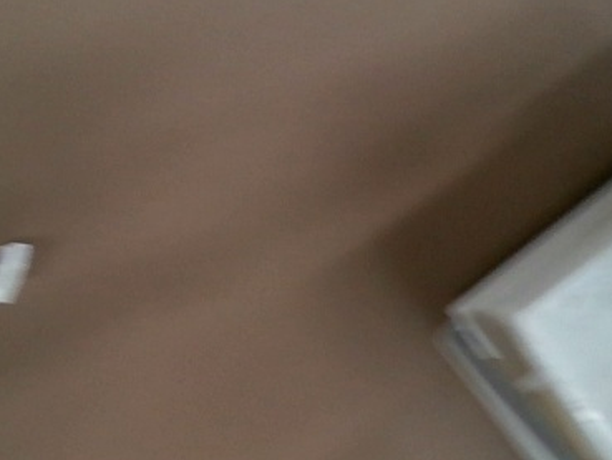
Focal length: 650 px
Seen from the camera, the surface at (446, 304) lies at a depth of 0.45 metres.
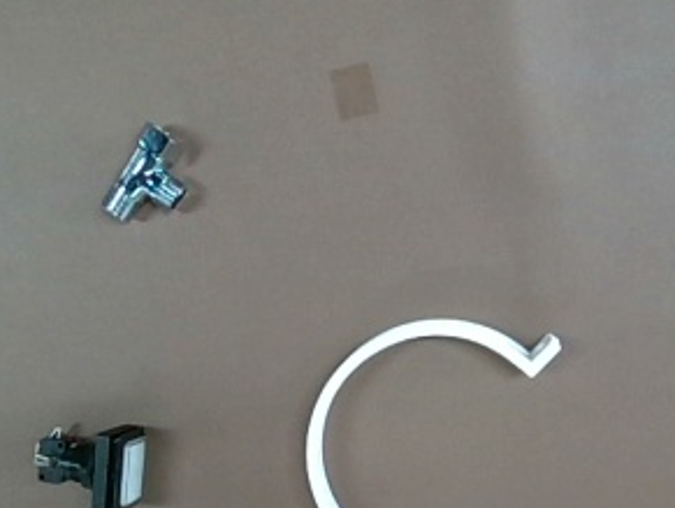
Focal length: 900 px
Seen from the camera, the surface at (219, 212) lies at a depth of 0.56 metres.
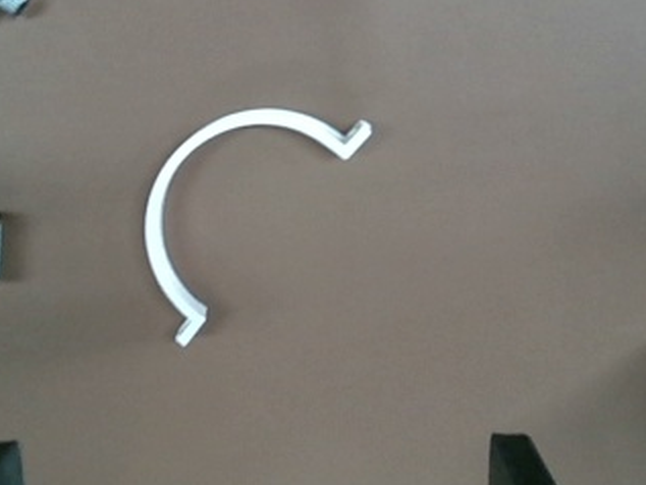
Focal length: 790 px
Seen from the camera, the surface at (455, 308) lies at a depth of 0.59 metres.
